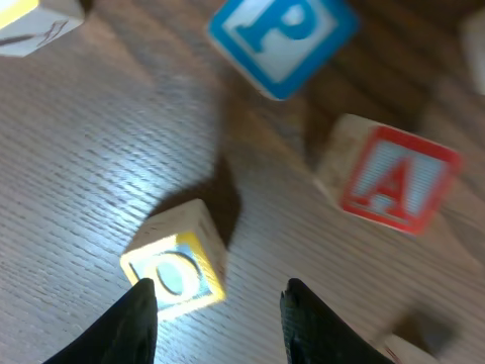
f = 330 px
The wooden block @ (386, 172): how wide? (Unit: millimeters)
Something like 40mm.
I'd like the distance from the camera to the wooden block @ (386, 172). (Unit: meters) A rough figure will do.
Maybe 0.10m.
